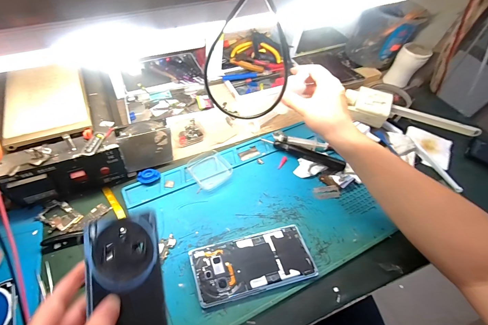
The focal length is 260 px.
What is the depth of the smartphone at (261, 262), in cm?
35.4
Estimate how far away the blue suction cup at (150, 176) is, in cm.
42.8
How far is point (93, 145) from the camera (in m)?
0.359
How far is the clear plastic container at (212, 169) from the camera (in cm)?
43.8
